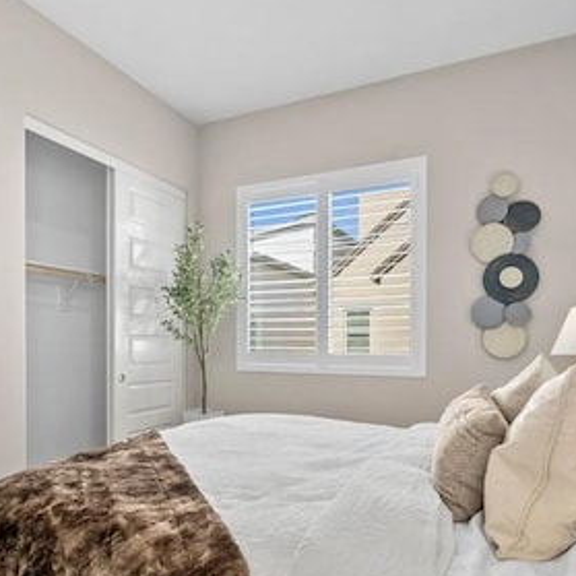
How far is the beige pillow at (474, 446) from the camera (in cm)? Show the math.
Edges: (486, 387), (446, 508)
Actual size ≈ 31.7 cm
Apparent size = sqrt((486 - 446)^2 + (508 - 387)^2) = 127 px
Focal length ≈ 500 px
Depth = focal length * actual size / apparent size = 500 * 31.7 / 127 = 124.8 cm
